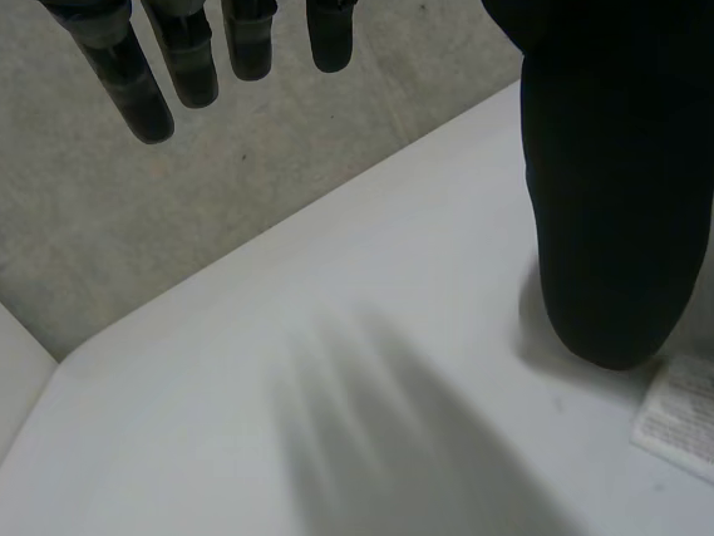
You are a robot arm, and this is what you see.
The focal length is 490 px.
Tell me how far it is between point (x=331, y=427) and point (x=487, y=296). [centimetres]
Estimated: 12.6 centimetres.

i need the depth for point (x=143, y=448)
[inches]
14.4 inches, roughly.

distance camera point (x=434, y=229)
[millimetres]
430 millimetres or so.

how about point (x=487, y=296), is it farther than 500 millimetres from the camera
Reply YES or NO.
NO

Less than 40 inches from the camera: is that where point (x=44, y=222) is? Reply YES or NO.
YES

